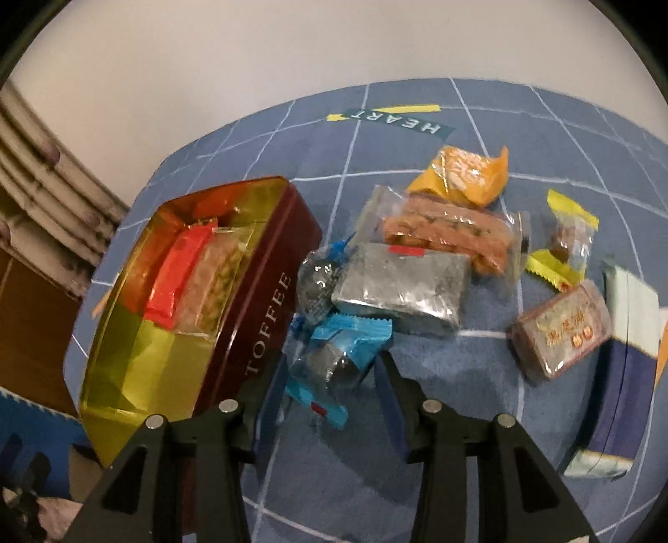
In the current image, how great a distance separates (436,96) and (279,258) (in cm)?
28.6

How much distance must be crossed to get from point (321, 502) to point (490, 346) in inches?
4.70

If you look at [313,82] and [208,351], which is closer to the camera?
[208,351]

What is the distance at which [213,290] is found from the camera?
0.560 feet

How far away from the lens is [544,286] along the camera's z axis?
109 millimetres

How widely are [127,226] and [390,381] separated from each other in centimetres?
54.5

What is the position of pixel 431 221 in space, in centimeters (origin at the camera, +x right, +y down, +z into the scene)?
(5.6, -3.7, 13.0)

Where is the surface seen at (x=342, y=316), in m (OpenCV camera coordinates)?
(0.007, 0.014, 0.127)

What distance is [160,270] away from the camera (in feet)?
0.71

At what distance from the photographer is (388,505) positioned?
9.0 cm

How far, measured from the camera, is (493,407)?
96mm

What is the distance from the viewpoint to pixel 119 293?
0.618 ft

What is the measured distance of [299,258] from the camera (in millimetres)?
156

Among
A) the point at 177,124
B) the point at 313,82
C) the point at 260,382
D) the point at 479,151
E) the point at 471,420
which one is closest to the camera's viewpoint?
the point at 471,420

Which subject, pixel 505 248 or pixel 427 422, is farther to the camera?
pixel 505 248

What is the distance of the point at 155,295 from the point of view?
0.661 ft

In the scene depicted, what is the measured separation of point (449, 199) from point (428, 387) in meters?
0.11
